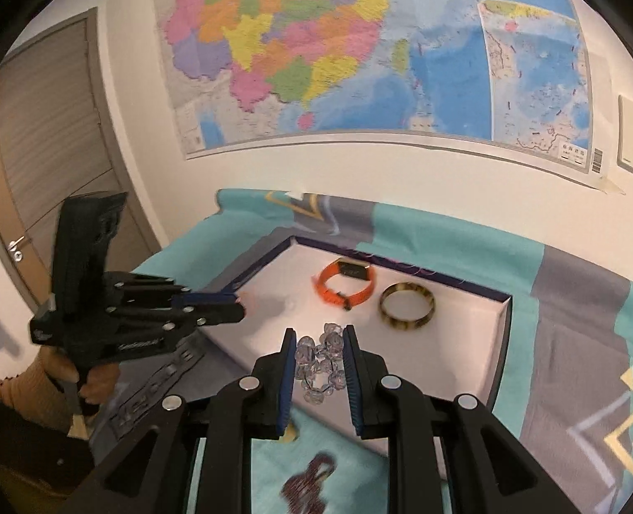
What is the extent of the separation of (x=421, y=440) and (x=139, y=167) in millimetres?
1503

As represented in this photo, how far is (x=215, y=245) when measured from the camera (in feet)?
1.494

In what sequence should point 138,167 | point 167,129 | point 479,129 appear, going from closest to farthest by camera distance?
point 479,129 < point 167,129 < point 138,167

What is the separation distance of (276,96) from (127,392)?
1.616 feet

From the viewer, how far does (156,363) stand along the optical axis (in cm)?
24.4

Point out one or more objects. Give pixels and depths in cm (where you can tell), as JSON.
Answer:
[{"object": "dark purple bead bracelet", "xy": [306, 488]}, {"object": "wall map", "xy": [358, 68], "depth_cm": 27.0}, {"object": "clear crystal bead bracelet", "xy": [321, 363]}]

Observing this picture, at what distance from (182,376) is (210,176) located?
22.23 inches

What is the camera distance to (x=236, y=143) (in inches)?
19.77

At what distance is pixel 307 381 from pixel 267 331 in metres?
0.152

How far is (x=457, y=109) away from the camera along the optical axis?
0.229 meters

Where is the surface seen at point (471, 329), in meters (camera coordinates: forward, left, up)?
(0.213, -0.156, -0.070)

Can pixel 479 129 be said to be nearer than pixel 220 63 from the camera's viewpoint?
Yes

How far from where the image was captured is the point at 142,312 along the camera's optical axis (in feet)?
0.459

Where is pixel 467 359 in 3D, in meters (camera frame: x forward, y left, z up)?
(0.190, -0.139, -0.092)

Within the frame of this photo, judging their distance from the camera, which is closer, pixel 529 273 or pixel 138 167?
pixel 529 273

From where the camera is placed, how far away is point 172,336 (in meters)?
0.139

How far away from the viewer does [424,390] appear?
0.178m

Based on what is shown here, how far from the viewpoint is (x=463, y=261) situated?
30.4cm
